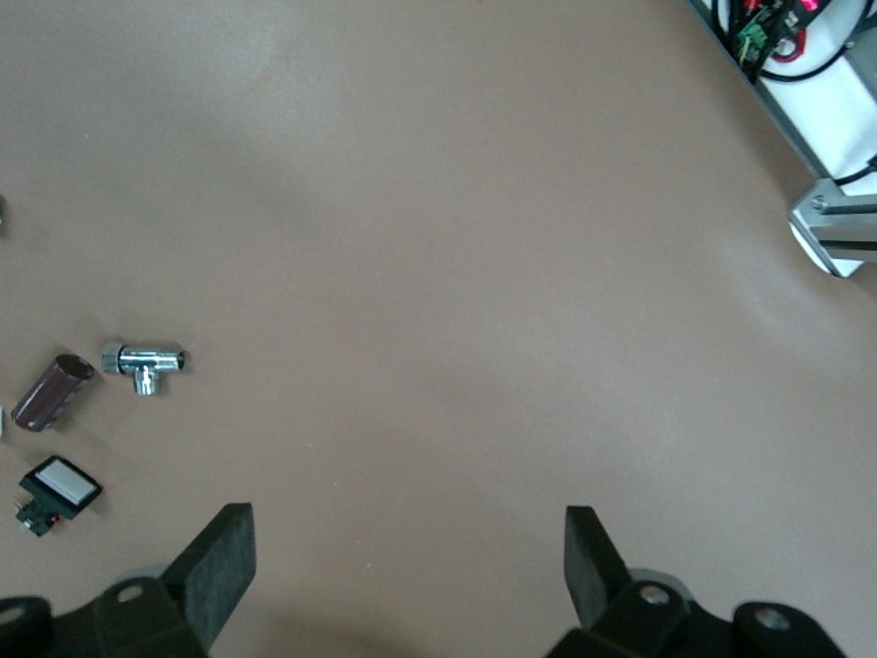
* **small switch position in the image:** x=59, y=485
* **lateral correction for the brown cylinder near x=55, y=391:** left: 11.7 inches
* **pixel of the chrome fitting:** x=144, y=362
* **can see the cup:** NO
